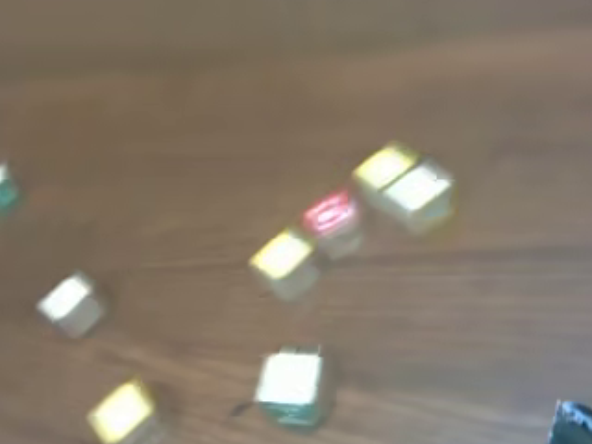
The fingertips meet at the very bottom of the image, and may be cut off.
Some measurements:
Query: Could you estimate how far the block @ <71, 309> is from the fingertips of the gripper in inches? Roughly is fine.
Result: 15
